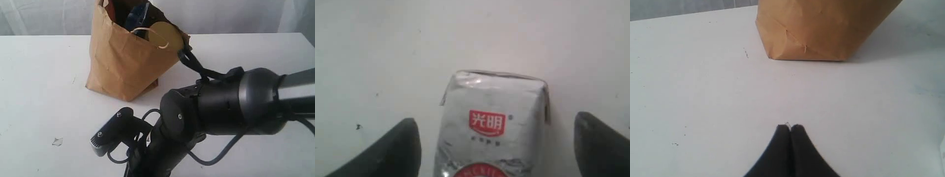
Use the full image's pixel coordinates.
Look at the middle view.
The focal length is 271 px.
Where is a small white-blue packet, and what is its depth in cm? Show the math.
Position in the image: (494, 137)
Opposite edges: (438, 137), (540, 149)
Size in pixels = sqrt((540 - 438)^2 + (149 - 137)^2) = 103 px
Physical size: about 4.8 cm
Depth = focal length * physical size / size in pixels = 271 * 4.8 / 103 = 12.6 cm
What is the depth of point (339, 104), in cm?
17.9
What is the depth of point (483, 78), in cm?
12.4
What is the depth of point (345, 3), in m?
0.180
